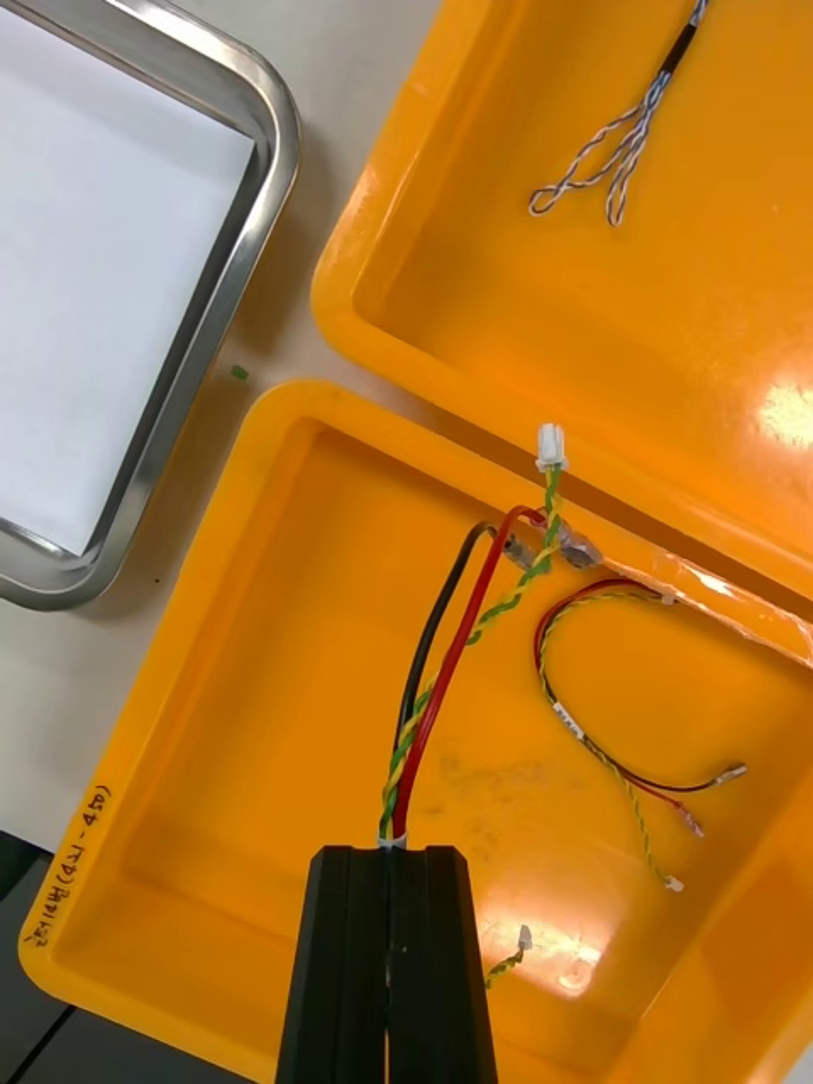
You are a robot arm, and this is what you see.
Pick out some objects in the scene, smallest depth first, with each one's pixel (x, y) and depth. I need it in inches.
1. metal tray: [161, 46], 10.5 in
2. blue white twisted cable: [629, 153], 11.2 in
3. white paper sheet: [116, 195], 11.7 in
4. orange plastic bin: [671, 346], 11.8 in
5. orange plastic bin: [253, 735], 13.7 in

